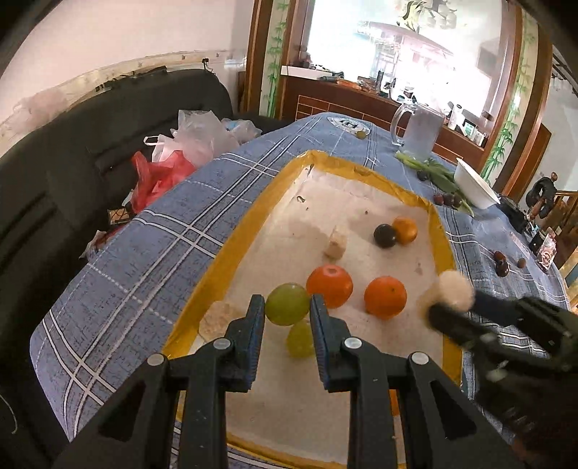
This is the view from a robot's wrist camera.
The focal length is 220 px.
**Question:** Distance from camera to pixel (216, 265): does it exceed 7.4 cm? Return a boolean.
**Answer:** true

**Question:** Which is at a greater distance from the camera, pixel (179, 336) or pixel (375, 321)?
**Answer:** pixel (375, 321)

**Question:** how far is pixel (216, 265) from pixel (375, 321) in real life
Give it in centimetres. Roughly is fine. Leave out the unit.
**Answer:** 13

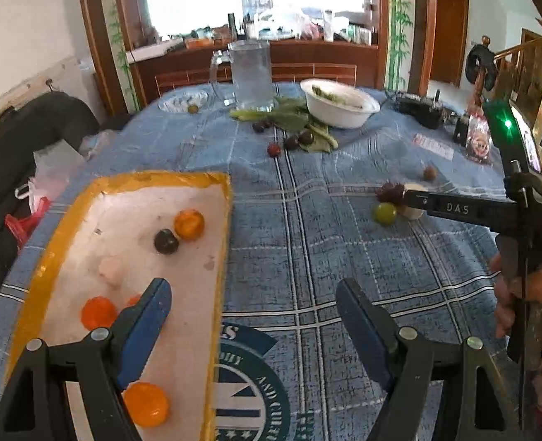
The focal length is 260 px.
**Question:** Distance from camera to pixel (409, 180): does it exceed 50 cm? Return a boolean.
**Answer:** false

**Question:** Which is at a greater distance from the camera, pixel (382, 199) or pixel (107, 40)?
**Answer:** pixel (107, 40)

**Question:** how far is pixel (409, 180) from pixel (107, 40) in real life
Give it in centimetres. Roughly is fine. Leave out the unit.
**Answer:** 162

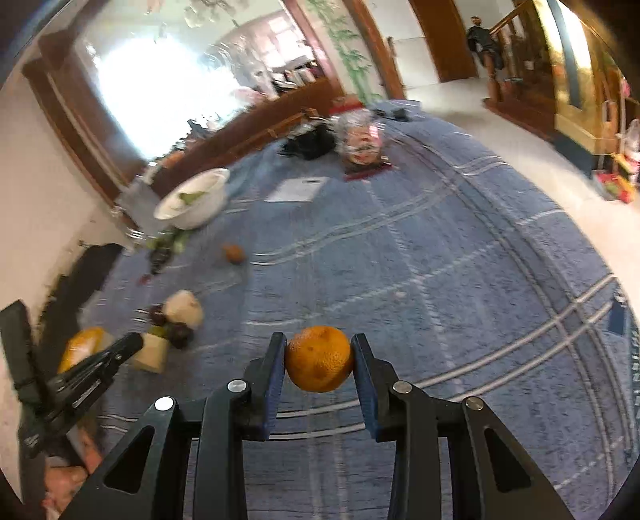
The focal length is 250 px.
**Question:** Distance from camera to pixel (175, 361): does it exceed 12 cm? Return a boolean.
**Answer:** true

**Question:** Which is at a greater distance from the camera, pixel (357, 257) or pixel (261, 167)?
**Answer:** pixel (261, 167)

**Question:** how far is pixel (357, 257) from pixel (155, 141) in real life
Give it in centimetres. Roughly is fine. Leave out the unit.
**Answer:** 157

